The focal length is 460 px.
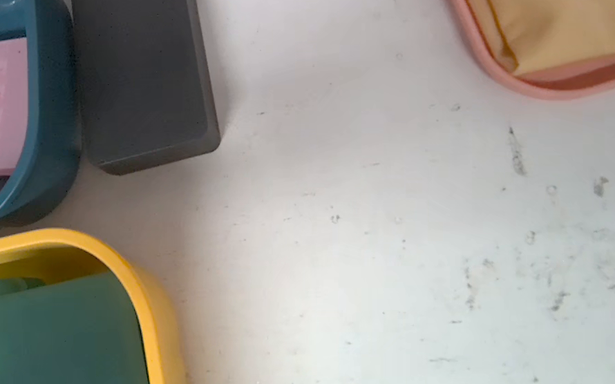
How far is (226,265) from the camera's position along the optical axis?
0.24m

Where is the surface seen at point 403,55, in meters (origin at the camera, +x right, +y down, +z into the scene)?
(0.045, -0.064, 0.252)

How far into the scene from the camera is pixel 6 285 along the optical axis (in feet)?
0.61

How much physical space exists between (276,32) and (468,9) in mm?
91

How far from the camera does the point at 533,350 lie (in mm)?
233

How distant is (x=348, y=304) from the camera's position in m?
0.24

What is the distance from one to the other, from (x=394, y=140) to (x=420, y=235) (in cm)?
4.4

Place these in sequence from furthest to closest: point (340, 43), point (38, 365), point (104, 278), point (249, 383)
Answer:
point (340, 43), point (249, 383), point (104, 278), point (38, 365)

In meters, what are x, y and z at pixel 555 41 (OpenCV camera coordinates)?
(0.100, -0.061, 0.229)

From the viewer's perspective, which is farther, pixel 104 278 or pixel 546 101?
pixel 546 101

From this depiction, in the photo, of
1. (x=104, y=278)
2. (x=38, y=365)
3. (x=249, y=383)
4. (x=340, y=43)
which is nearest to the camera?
(x=38, y=365)

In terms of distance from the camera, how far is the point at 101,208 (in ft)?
0.80

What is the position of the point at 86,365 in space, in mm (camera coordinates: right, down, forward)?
(-85, 63, 166)

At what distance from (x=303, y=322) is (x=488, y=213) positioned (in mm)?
96

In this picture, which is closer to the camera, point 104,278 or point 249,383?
point 104,278

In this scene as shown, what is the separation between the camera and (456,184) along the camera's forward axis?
9.56 inches

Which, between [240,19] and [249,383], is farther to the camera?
[240,19]

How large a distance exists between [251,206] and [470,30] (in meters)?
0.13

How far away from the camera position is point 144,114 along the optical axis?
0.739 feet

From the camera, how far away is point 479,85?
0.817 feet

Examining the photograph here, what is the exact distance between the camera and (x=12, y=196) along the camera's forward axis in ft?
0.59

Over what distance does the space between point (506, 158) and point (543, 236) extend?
0.114 ft

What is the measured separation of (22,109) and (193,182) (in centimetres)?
10.4
